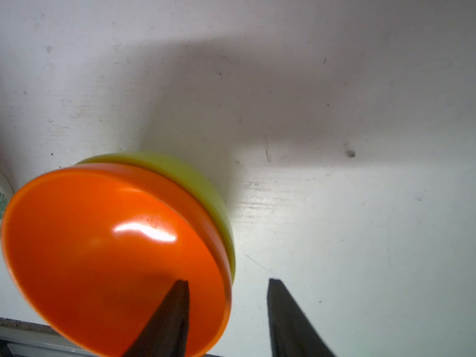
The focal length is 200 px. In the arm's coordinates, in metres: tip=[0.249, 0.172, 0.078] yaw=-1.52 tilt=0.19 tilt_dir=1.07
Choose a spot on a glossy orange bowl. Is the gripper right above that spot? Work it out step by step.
Glossy orange bowl: pixel (108, 232)
Where the gripper would land: (227, 291)
Gap right in the image ≈ -0.085 m
Gap up in the image ≈ 0.001 m
Image right, in the arm's axes = (cos(yaw), sin(yaw)) = (cos(-1.52), sin(-1.52)) = (0.051, -0.999)
Image up, in the arm's axes = (-sin(yaw), cos(yaw)) = (0.999, 0.051)
Move = gap right × image right + gap up × image up = -0.085 × (0.051, -0.999) + 0.001 × (0.999, 0.051) = (-0.003, 0.085) m
Target = tip + move = (0.249, 0.172) + (-0.003, 0.085) = (0.246, 0.257) m
Distance to move = √((-0.003)² + 0.085²) = 0.085 m
Lined up (within 0.02 m)? 0.085 ≥ 0.02, so no
